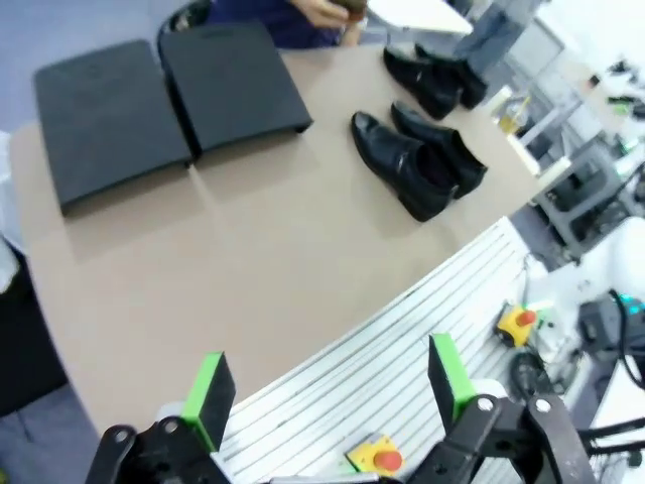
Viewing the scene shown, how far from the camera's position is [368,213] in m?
0.665

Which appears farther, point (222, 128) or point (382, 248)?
point (382, 248)

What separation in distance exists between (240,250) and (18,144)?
45.8 centimetres

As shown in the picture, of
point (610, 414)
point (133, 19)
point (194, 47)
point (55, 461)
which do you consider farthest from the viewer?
point (133, 19)

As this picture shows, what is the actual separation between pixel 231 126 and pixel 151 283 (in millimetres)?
273

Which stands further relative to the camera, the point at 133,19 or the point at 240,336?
the point at 133,19

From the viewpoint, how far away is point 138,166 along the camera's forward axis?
0.463m

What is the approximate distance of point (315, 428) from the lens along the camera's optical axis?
0.603 metres

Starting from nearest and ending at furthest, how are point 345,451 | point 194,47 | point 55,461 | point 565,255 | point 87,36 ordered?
point 194,47 < point 345,451 < point 55,461 < point 87,36 < point 565,255

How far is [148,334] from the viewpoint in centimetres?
44.4

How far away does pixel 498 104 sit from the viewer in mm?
1298

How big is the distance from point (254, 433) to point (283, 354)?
7.26 inches

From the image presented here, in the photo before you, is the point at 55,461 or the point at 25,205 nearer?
the point at 25,205

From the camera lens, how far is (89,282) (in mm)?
436

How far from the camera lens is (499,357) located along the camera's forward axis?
2.689 feet

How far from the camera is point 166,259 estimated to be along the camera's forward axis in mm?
496

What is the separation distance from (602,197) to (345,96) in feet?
6.901

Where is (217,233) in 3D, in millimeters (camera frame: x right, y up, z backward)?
(-168, 23, -543)

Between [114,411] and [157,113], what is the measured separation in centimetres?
43.1

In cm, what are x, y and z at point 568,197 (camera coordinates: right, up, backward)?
(180.8, 38.6, -230.7)

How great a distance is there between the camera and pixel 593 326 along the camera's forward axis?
5.246 feet

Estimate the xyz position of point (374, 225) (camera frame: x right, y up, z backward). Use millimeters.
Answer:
(86, 43, -660)

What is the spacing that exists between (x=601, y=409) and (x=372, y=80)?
111.4 centimetres
